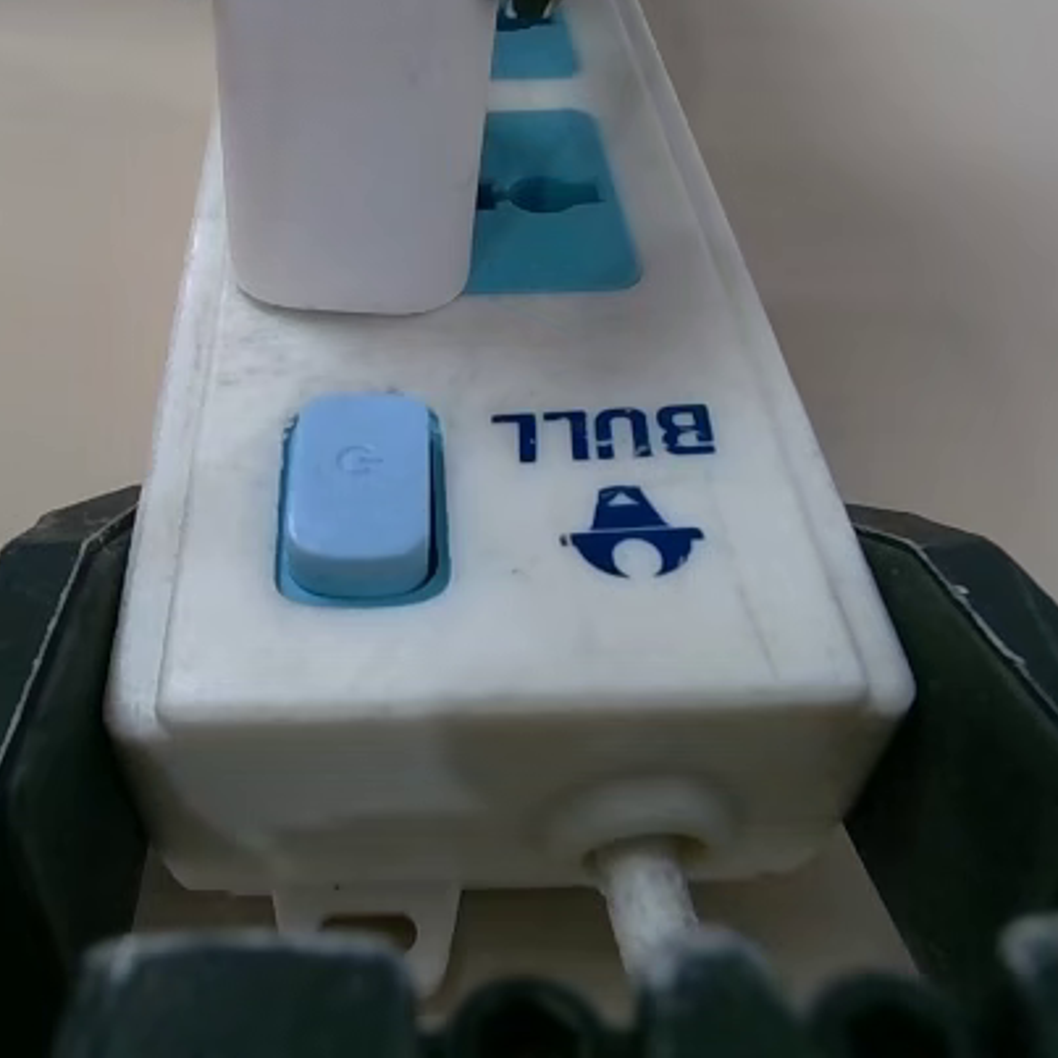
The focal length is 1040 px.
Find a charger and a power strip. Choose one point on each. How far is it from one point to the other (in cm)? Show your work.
Charger: at (342, 48), depth ≈ 8.1 cm
Power strip: at (720, 560), depth ≈ 7.6 cm
Gap in the image plane ≈ 4.9 cm
Depth gap = 8.1 - 7.6 = 0.5 cm
Total distance = √(gap in the image plane² + depth gap²) = √(4.9² + 0.5²) = 4.9 cm
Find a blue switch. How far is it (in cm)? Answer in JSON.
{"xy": [355, 494], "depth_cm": 7.7}
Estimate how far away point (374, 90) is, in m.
0.083
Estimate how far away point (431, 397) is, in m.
0.089
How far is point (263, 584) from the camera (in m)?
0.075
